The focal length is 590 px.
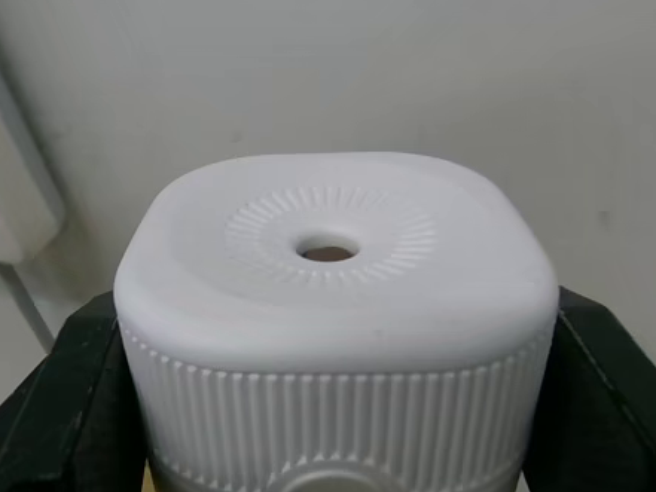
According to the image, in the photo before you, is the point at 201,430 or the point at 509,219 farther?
the point at 509,219

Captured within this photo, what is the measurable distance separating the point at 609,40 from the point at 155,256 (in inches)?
4.74

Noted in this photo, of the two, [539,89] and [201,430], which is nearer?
[201,430]

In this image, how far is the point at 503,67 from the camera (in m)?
0.149

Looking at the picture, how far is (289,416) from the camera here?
62mm

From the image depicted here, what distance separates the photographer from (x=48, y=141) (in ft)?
0.657

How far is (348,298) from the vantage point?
0.066 meters

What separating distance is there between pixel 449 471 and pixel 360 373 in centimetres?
1.8

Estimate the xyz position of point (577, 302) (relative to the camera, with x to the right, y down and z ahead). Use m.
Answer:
(0.034, 0.008, 0.082)

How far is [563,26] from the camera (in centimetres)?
14.0

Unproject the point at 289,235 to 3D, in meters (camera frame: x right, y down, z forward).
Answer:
(-0.006, -0.001, 0.084)

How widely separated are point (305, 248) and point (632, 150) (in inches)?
4.33

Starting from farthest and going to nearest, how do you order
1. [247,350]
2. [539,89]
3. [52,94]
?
[52,94] → [539,89] → [247,350]

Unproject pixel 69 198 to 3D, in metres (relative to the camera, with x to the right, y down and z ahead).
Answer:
(-0.100, -0.018, 0.216)

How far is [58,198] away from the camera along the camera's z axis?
0.689 feet

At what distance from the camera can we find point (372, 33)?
0.151 metres

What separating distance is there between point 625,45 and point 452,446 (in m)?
0.114

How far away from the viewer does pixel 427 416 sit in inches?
2.53

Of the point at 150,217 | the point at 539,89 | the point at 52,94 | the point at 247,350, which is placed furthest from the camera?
the point at 52,94

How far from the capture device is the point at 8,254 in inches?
8.21

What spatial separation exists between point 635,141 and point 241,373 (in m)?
0.133

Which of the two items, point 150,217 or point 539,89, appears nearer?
point 150,217
